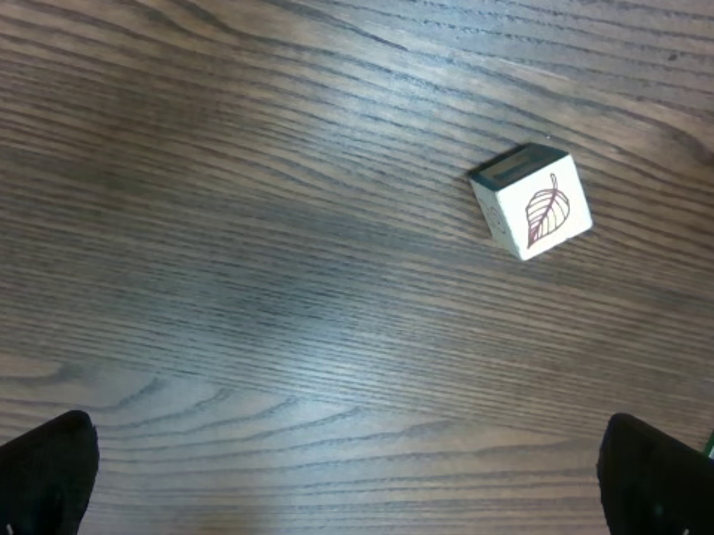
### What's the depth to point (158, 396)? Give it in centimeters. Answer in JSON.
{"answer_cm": 22.1}

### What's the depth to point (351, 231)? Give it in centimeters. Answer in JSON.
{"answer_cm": 20.4}

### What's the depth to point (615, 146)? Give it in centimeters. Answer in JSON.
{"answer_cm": 20.4}

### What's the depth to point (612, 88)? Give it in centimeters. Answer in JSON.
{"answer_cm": 19.6}

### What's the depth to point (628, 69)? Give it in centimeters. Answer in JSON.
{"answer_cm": 19.3}

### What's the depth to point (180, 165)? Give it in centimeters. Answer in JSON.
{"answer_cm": 18.6}

